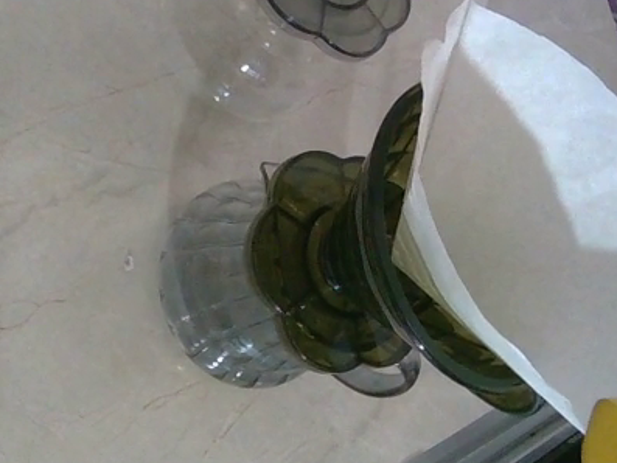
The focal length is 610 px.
Question: Distance to the point at (274, 414) exceeds distance to the point at (92, 367) by how much in inches?
Answer: 2.1 in

Question: Tell me the distance from the viewpoint to the point at (10, 325). Use inches.
Answer: 10.6 in

Question: distance from camera to the point at (522, 135) in inches?
Answer: 7.3 in

